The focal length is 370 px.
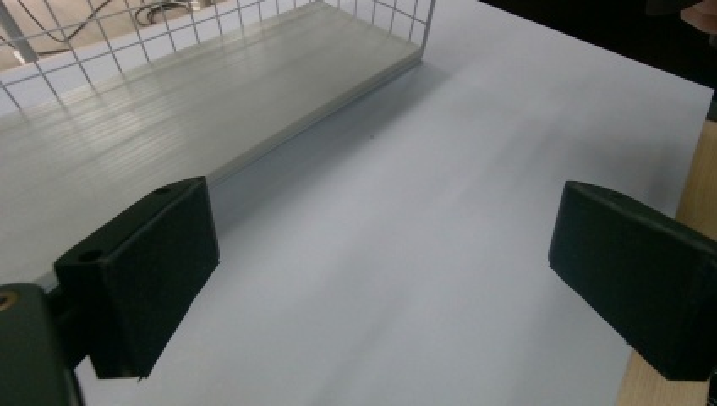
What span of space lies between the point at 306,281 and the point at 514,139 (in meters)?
0.22

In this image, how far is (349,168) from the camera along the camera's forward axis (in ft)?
0.92

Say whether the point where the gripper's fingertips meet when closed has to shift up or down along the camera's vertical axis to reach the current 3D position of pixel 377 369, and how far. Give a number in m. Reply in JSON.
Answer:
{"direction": "down", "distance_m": 0.083}

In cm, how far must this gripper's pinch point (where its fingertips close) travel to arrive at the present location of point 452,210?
16.0

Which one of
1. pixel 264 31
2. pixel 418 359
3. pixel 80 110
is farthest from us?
pixel 264 31

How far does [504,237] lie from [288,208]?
0.15 m

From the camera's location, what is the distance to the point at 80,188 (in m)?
0.23

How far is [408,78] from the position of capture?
1.198ft

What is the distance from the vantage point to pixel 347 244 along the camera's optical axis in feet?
0.77

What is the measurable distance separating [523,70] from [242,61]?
292mm

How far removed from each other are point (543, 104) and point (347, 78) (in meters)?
0.19

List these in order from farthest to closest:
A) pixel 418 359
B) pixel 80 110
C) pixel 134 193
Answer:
pixel 80 110, pixel 134 193, pixel 418 359

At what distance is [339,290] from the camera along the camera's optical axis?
21.4 cm

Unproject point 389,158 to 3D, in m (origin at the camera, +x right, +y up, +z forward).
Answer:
(0.024, 0.035, 0.289)

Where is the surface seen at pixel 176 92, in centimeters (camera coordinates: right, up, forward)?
(-14.8, 9.0, 29.7)

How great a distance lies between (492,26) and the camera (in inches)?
18.13

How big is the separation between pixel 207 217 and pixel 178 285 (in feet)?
0.06

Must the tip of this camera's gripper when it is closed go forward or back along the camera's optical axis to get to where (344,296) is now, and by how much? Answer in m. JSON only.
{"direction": "forward", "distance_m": 0.100}

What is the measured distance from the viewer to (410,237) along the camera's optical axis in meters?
0.24

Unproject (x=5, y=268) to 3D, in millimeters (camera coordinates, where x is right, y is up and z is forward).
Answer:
(-185, -34, 192)

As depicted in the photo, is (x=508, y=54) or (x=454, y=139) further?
(x=508, y=54)

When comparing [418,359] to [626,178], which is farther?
[626,178]

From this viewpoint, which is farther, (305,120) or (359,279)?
(305,120)

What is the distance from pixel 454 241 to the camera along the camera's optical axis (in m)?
0.24

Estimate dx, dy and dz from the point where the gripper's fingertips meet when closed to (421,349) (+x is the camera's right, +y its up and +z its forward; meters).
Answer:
(0.024, -0.076, 0.085)

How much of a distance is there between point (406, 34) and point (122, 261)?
428 mm

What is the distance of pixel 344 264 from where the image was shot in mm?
225
